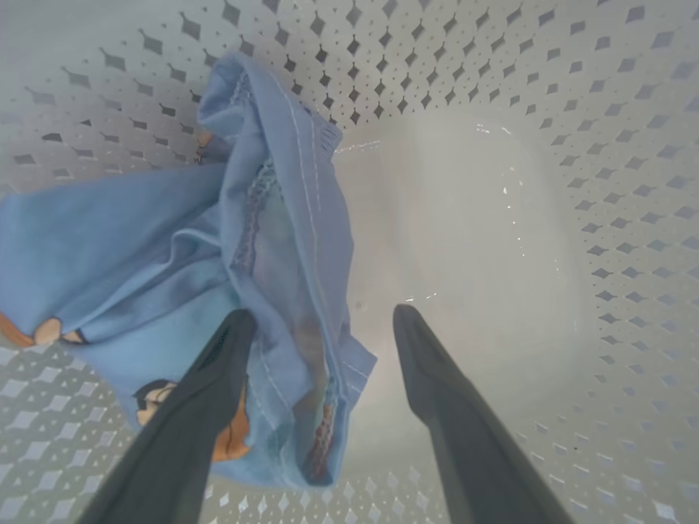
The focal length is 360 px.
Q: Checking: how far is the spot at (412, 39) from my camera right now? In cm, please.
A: Around 14 cm.
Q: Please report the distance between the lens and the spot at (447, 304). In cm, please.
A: 23 cm, roughly.
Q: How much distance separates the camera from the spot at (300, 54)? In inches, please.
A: 5 in from the camera.
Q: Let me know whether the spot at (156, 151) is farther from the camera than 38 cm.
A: no
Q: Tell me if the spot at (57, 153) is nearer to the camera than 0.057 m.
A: no
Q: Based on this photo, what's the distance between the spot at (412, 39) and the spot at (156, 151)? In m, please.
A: It's about 0.12 m.
